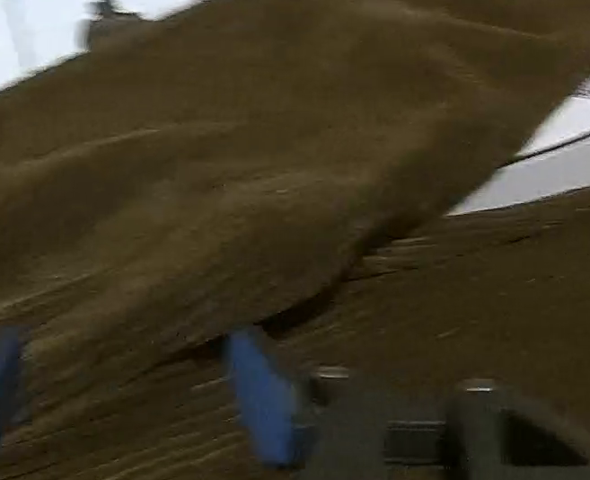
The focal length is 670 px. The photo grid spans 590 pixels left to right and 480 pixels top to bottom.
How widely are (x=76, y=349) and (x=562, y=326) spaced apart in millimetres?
221

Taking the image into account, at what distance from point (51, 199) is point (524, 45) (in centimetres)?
32.9

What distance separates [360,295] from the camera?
30.2 cm

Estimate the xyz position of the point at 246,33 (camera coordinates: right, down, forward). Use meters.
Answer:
(-0.029, -0.133, 0.420)

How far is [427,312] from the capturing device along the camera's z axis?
300 millimetres

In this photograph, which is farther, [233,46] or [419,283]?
[233,46]

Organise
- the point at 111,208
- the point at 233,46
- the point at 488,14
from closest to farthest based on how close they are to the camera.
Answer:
1. the point at 111,208
2. the point at 233,46
3. the point at 488,14

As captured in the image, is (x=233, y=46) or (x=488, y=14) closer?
(x=233, y=46)

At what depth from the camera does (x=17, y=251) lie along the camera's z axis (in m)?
0.290

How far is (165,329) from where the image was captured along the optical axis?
25.3cm

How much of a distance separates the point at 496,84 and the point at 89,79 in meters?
0.252

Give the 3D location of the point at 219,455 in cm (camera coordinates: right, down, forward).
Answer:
(-2.5, 8.0, 24.0)

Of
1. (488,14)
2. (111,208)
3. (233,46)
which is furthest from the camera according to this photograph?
(488,14)

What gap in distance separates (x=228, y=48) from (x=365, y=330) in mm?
210

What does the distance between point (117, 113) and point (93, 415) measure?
18.1cm

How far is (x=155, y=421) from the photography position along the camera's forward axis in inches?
9.63

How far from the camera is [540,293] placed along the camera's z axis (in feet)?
1.030

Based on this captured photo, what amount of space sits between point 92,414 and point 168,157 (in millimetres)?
136

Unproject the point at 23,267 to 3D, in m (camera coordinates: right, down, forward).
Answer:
(-0.122, 0.014, 0.287)

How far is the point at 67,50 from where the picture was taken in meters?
0.425

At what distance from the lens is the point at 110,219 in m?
0.304

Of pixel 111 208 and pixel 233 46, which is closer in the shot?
pixel 111 208

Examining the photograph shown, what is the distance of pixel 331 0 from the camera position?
16.91 inches
